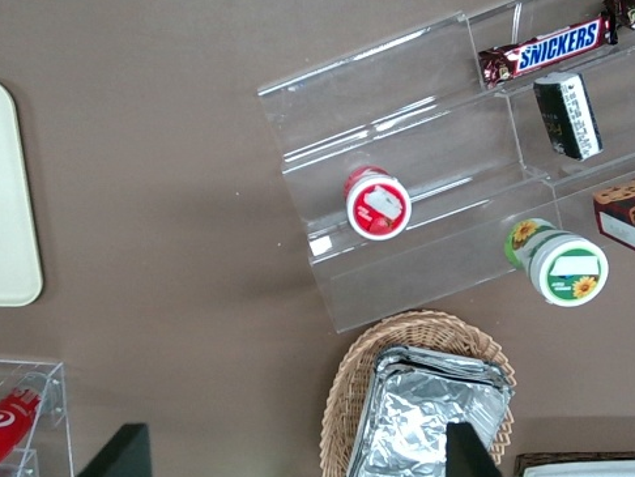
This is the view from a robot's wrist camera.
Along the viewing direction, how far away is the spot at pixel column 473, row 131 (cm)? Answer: 57.5 centimetres
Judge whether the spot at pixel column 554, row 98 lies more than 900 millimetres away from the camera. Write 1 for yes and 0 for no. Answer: 0
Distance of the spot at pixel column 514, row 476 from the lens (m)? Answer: 0.691 metres
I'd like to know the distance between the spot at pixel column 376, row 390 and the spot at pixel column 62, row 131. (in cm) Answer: 44.6 centimetres
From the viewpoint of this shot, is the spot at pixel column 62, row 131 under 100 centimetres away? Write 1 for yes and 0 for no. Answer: 1
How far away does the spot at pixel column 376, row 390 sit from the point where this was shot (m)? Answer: 0.581 metres
